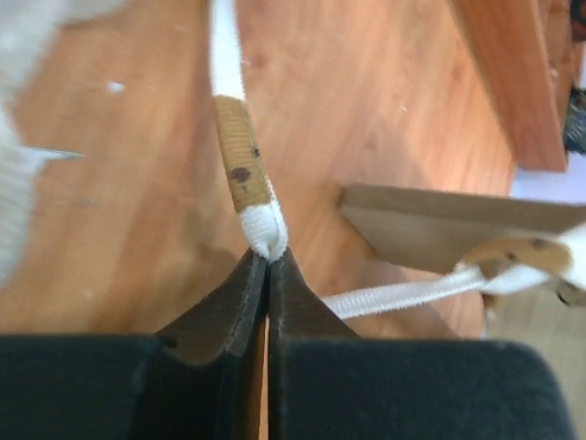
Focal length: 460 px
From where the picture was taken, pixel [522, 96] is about 39.5 cm away.
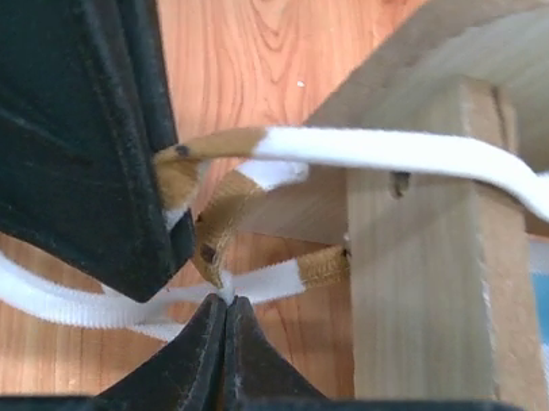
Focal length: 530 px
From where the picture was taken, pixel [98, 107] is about 8.8 cm away.
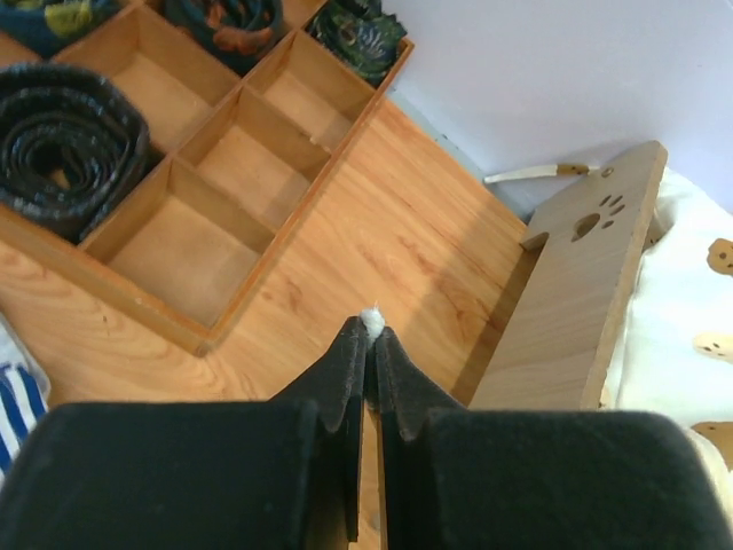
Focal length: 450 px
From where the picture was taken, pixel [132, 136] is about 25.2 cm away.
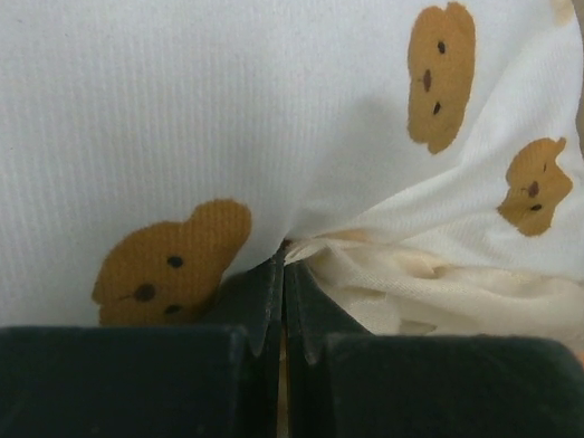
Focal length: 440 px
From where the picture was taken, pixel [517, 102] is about 14.2 cm away.
